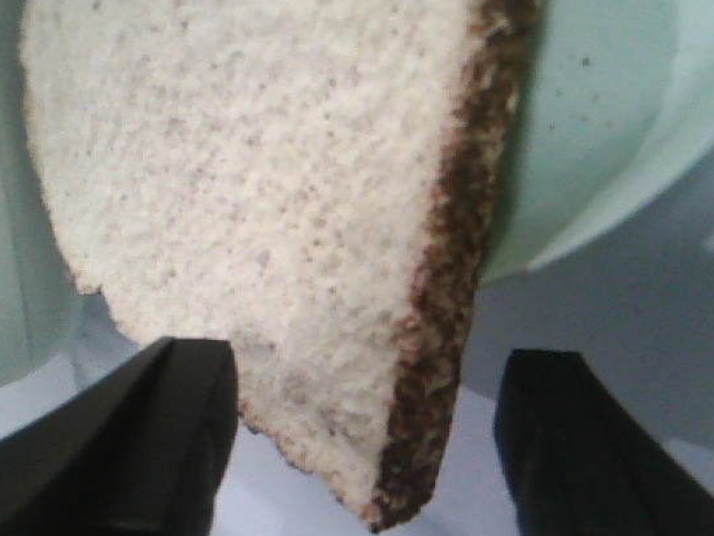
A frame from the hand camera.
How far does the point at (183, 184) lie from the point of view of this shot?
14.5 cm
depth check: the point at (351, 474) beyond the point at (687, 21)? (yes/no)
yes
For the point at (94, 175) and the point at (543, 221), whose distance to the camera is larger?
the point at (94, 175)
Estimate depth: the point at (294, 301).
12.8 cm
What is the depth value of the point at (645, 534)?
7.2 cm
How far apart, point to point, are the point at (183, 184) and the point at (687, 21)?
10.4 cm
Estimate, in the real 3D scene, the distance from the point at (645, 534) to the point at (294, 301).
7.5 cm
